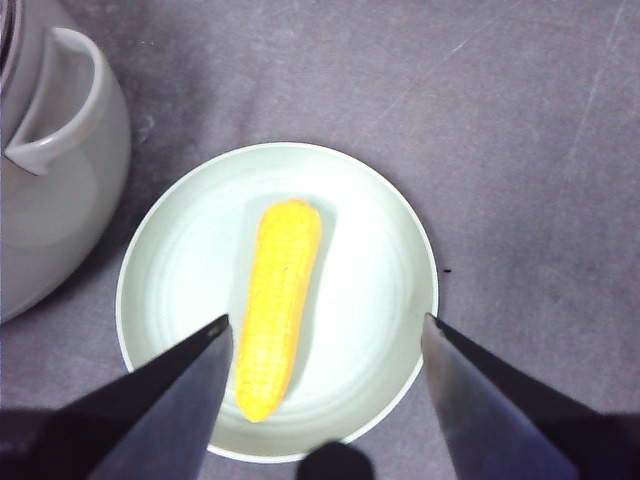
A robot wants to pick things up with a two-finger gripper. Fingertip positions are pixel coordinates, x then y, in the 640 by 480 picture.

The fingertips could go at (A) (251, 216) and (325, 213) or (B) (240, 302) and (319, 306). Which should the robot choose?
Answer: B

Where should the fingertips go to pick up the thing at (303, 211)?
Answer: [[238, 304], [321, 313]]

